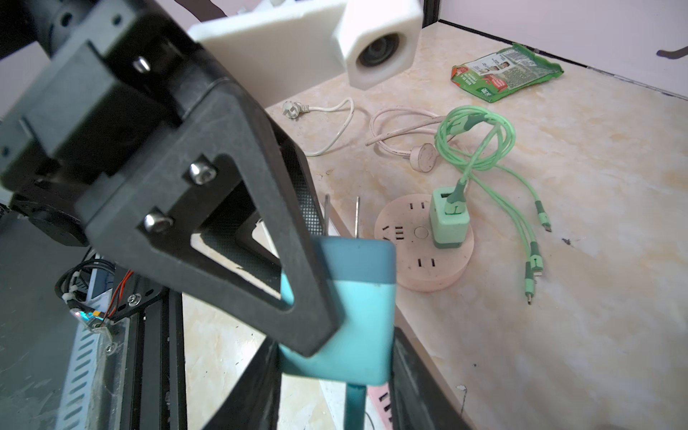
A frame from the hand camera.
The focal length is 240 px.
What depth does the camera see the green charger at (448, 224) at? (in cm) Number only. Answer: 21.0
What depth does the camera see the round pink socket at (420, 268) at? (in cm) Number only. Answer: 23.6
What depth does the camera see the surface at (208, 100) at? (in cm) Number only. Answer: 7.2
